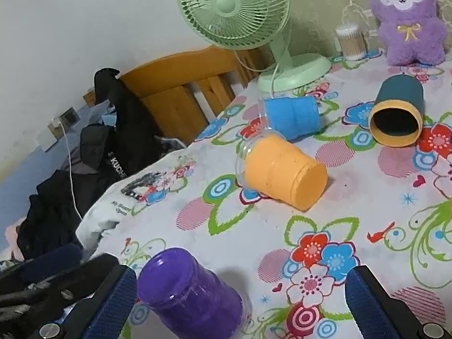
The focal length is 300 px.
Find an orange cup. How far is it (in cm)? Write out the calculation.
Position in the image: (273, 167)
Opposite edges: (271, 197), (293, 145)
Size in the image = sqrt((293 - 271)^2 + (197 - 145)^2) = 56 px
True size ≈ 6.0 cm
Depth = focal length * true size / size in the image = 300 * 6.0 / 56 = 32.1 cm
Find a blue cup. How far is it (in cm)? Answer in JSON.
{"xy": [294, 117], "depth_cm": 38.6}
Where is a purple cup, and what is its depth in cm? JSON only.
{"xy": [201, 308], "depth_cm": 20.7}
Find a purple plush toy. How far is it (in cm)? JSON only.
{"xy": [411, 30], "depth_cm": 40.9}
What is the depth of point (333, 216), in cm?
29.0
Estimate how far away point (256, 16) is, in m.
0.461
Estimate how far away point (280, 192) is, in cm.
30.0
